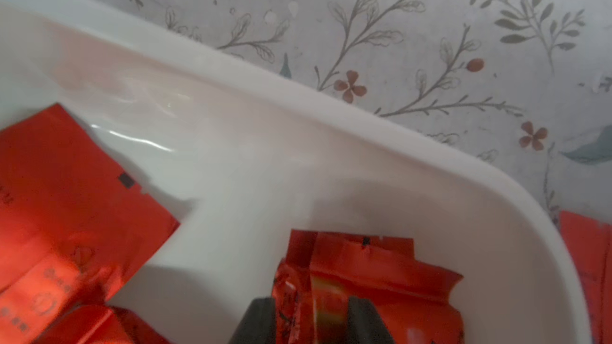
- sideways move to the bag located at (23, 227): Left: 0.093 metres
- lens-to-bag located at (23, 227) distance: 0.102 metres
